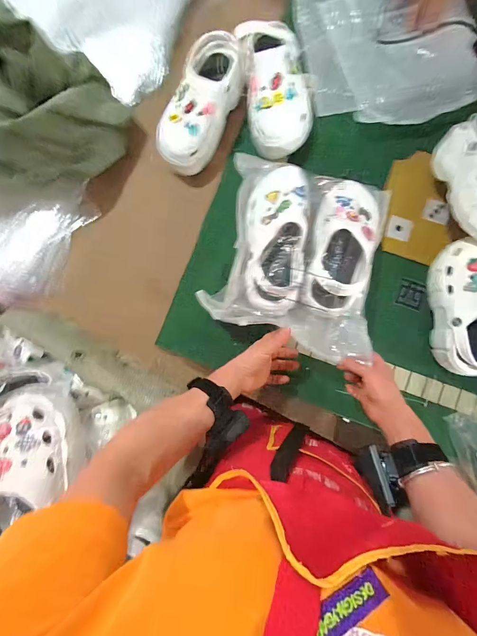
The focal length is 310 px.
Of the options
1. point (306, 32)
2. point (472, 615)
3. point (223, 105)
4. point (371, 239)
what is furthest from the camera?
point (306, 32)

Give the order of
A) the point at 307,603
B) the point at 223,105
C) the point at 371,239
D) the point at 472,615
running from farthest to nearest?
the point at 223,105
the point at 371,239
the point at 472,615
the point at 307,603

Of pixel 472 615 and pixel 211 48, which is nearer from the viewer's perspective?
pixel 472 615

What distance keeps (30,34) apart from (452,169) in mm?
710

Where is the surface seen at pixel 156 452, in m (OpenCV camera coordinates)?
(-0.085, 0.140, 0.322)

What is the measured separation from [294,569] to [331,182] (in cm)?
56.3

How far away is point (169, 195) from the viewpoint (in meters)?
0.71

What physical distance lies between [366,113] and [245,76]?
0.25 meters

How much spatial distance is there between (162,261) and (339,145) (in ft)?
1.51

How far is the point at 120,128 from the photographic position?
620mm

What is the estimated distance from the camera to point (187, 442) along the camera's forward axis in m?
0.36

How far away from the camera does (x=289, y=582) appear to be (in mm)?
160

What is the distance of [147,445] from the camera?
32.0cm

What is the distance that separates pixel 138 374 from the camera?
56.0 cm

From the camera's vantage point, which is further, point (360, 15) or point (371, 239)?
point (360, 15)

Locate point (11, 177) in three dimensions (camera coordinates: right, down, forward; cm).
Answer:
(-41.7, -25.8, 57.0)

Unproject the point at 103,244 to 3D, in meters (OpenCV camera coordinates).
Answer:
(-0.299, -0.164, 0.687)

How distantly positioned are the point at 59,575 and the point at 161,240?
0.66m

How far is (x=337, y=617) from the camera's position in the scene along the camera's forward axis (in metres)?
0.16

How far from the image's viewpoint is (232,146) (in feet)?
2.20

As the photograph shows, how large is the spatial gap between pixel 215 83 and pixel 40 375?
610mm

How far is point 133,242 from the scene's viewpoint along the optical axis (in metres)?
0.72

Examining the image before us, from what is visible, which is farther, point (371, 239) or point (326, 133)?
point (326, 133)
